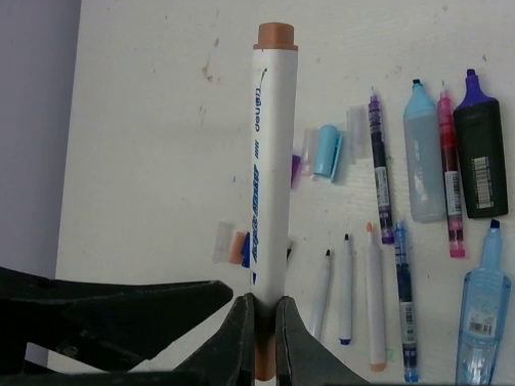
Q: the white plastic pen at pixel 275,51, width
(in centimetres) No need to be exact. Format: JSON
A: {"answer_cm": 1}
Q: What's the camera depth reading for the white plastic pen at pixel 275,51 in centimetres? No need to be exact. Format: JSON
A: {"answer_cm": 11}
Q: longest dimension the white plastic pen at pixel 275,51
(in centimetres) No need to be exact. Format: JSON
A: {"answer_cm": 9}
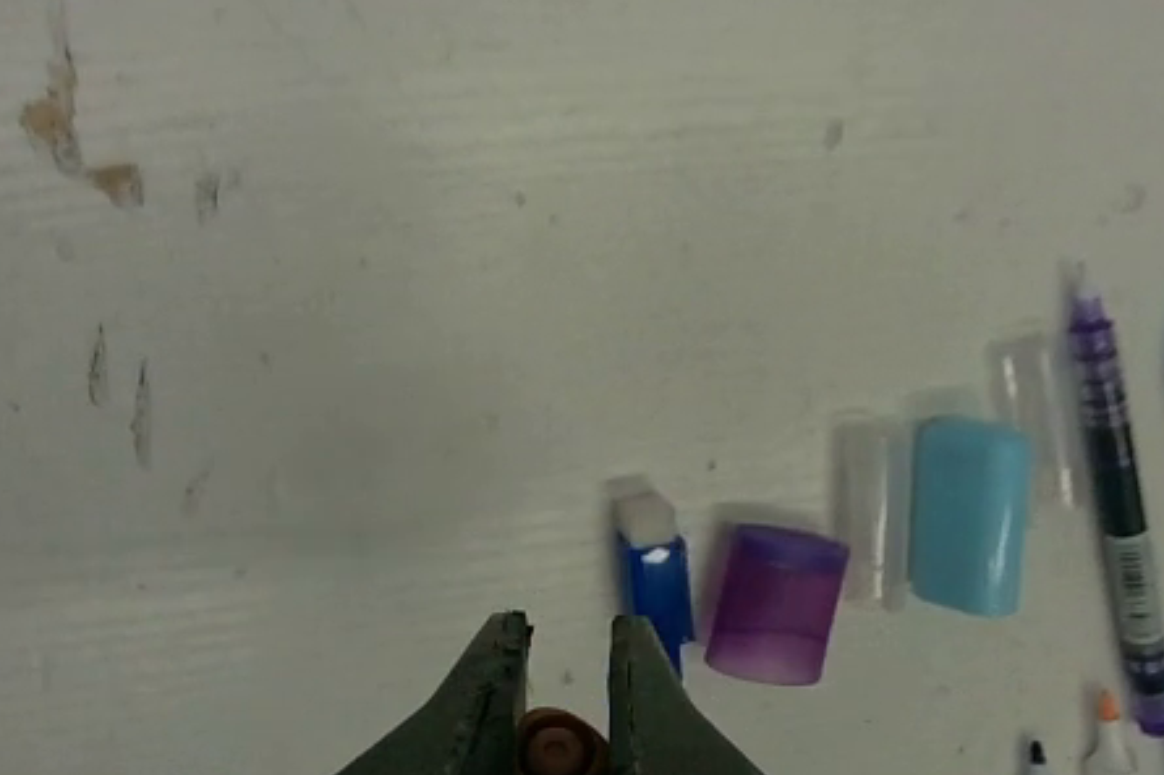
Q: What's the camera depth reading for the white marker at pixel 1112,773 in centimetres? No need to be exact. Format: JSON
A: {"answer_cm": 26}
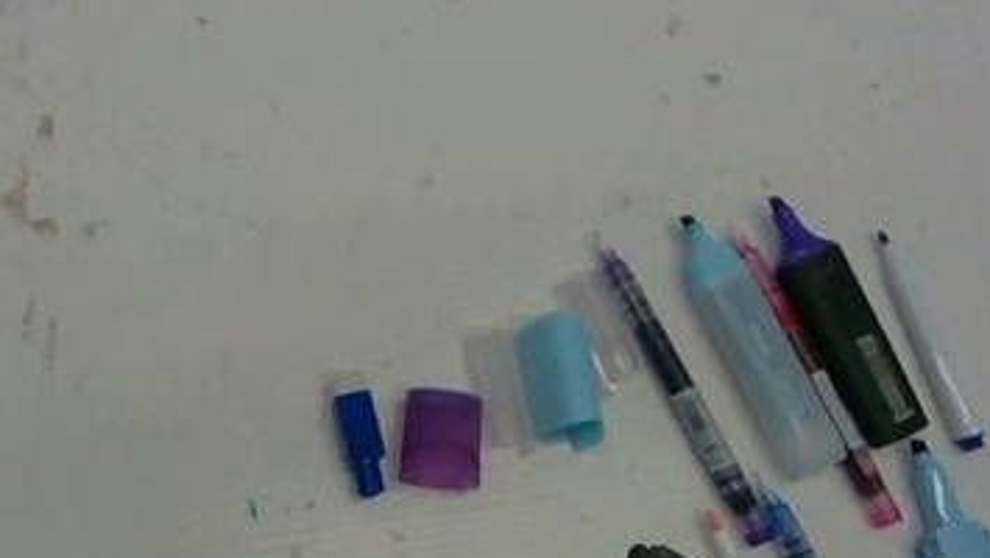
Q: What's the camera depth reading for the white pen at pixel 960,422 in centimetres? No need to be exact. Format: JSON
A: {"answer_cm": 39}
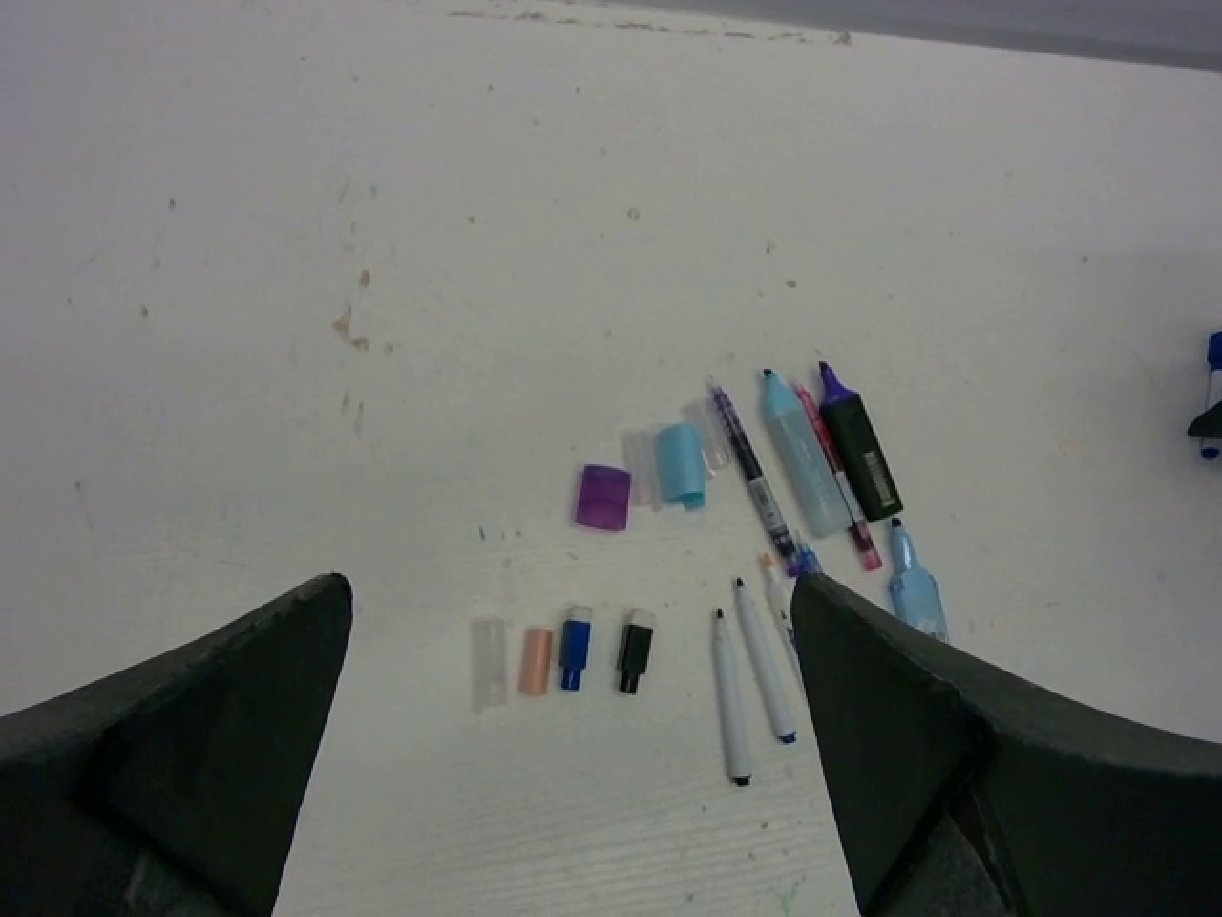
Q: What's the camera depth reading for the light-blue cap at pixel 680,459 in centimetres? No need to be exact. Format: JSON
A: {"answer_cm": 39}
